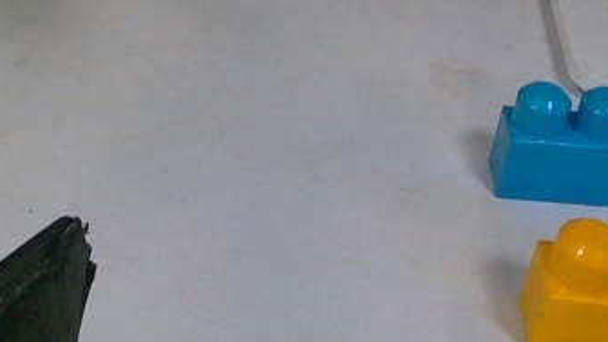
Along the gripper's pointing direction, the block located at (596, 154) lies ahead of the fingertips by 9 inches.
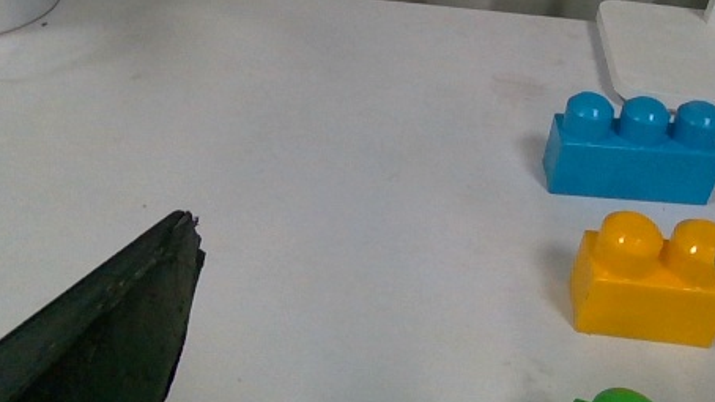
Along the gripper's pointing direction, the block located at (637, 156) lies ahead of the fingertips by 9 inches.
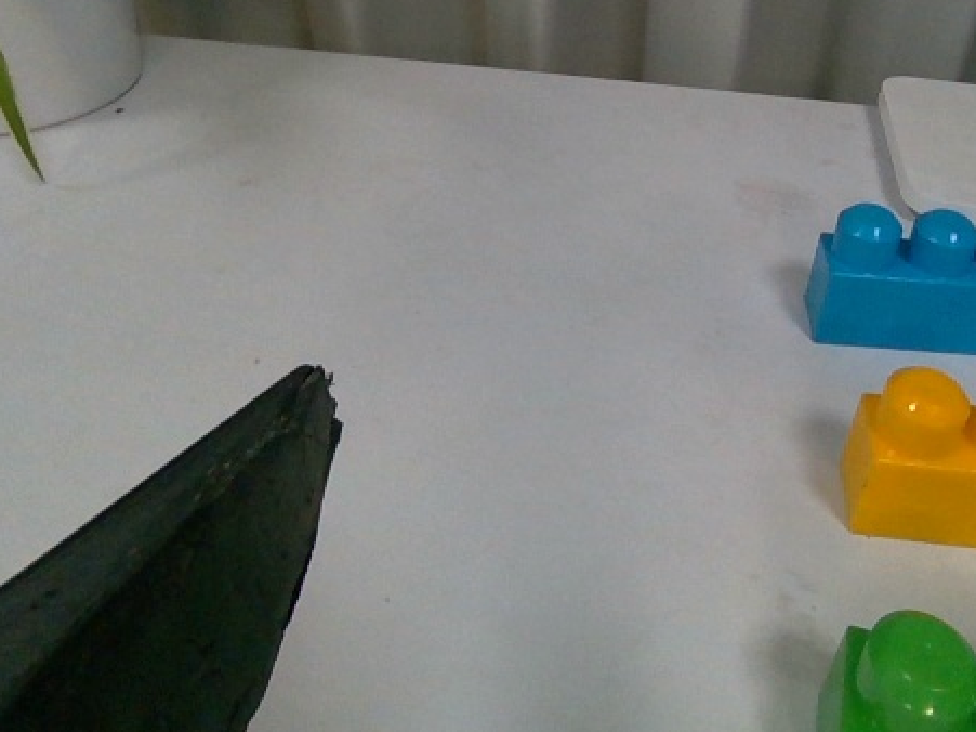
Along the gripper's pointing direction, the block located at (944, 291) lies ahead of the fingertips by 9 inches.
